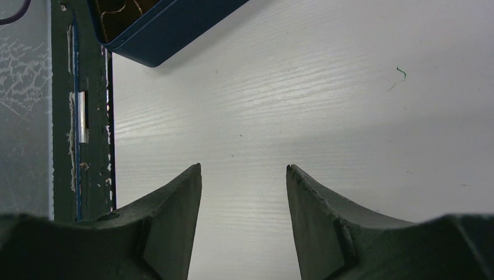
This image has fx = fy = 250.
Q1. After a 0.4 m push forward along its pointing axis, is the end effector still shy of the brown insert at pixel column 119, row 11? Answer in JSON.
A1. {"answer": false}

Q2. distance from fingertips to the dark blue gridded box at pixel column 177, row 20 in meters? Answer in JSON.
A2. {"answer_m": 0.161}

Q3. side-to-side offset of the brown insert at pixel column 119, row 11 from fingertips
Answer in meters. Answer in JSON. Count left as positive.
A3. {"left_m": 0.128}

